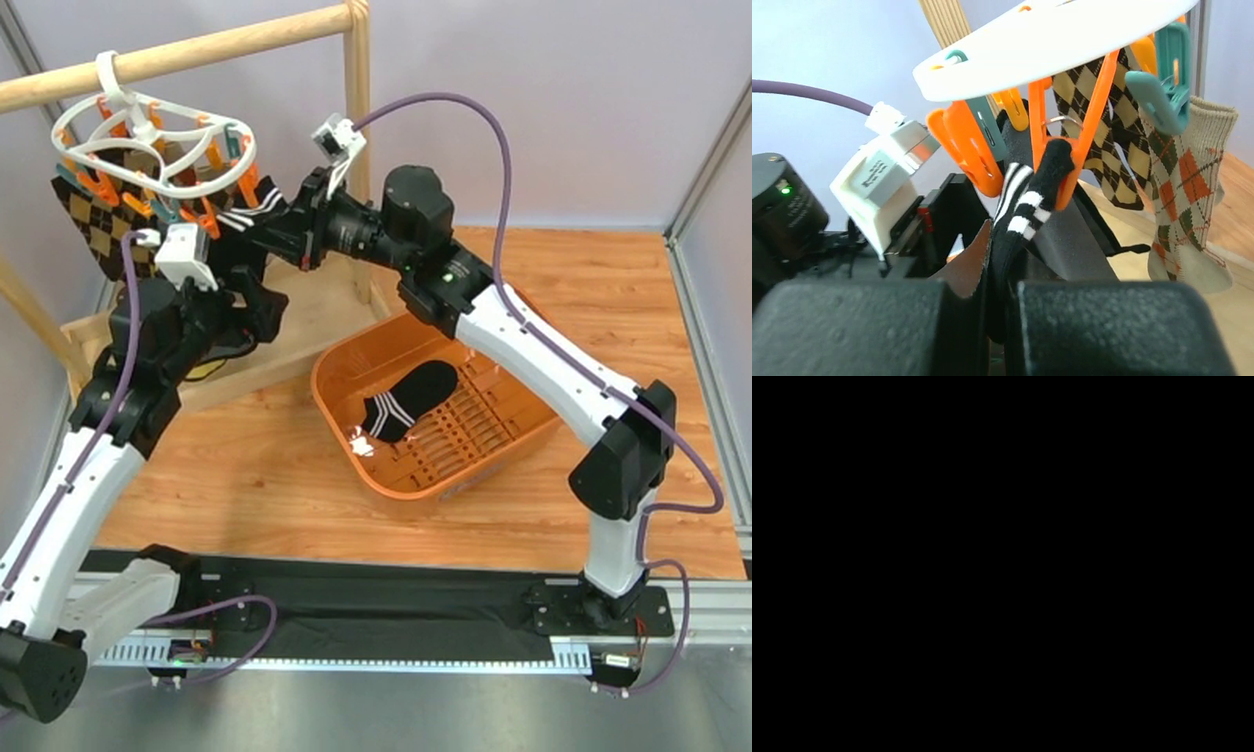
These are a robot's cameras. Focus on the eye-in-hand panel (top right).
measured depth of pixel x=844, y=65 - 473 millimetres.
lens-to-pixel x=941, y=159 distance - 624 millimetres.
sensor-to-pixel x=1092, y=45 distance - 79 millimetres.
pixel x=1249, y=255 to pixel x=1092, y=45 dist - 578 millimetres.
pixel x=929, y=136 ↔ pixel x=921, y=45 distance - 363 millimetres.
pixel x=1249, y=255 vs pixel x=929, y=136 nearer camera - Pixel x=929, y=136.
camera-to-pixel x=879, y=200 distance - 168 millimetres.
